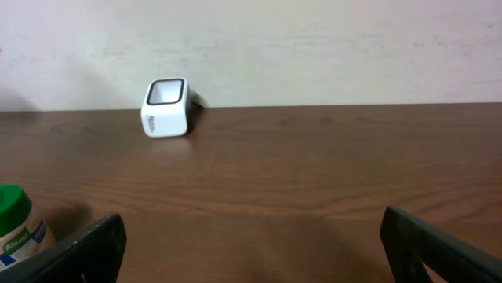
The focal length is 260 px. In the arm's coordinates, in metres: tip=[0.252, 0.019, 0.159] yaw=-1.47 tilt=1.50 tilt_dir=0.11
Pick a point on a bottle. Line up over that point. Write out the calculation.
Bottle: at (17, 229)
Where the gripper would land: below the image
Offset right in the image ≈ -0.240 m
Offset up in the image ≈ 0.109 m
Image right, in the arm's axes = (cos(yaw), sin(yaw)) = (cos(-1.47), sin(-1.47)) = (0.101, -0.995)
Image up, in the arm's axes = (-sin(yaw), cos(yaw)) = (0.995, 0.101)
Move = offset right × image right + offset up × image up = -0.240 × (0.101, -0.995) + 0.109 × (0.995, 0.101) = (0.084, 0.250) m
Target = tip + move = (0.252, 0.019) + (0.084, 0.250) = (0.336, 0.269) m
Length of the move = √(0.084² + 0.250²) = 0.264 m
Lined up already (within 0.02 m)? 0.264 ≥ 0.02, so no
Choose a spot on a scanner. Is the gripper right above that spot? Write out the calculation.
Scanner: at (165, 108)
Where the gripper would land: below the image
Offset right in the image ≈ -0.167 m
Offset up in the image ≈ 0.379 m
Image right, in the arm's axes = (cos(yaw), sin(yaw)) = (cos(-1.47), sin(-1.47)) = (0.101, -0.995)
Image up, in the arm's axes = (-sin(yaw), cos(yaw)) = (0.995, 0.101)
Move = offset right × image right + offset up × image up = -0.167 × (0.101, -0.995) + 0.379 × (0.995, 0.101) = (0.360, 0.204) m
Target = tip + move = (0.252, 0.019) + (0.360, 0.204) = (0.612, 0.223) m
Length of the move = √(0.360² + 0.204²) = 0.414 m
Lined up (within 0.02 m)? 0.414 ≥ 0.02, so no
